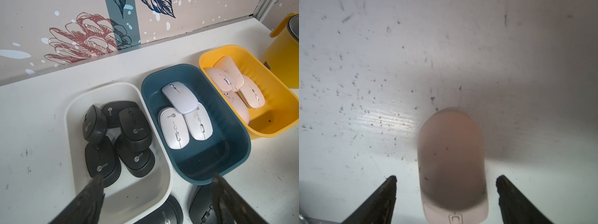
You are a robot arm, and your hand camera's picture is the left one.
Image vertical correction to aim the jaws at the white box at <138, 191> ... down
the white box at <138, 191> side-to-side offset from the fingertips ... 4 centimeters to the left
the blue box at <235, 152> along-axis offset from the jaw tips ... 15 centimeters
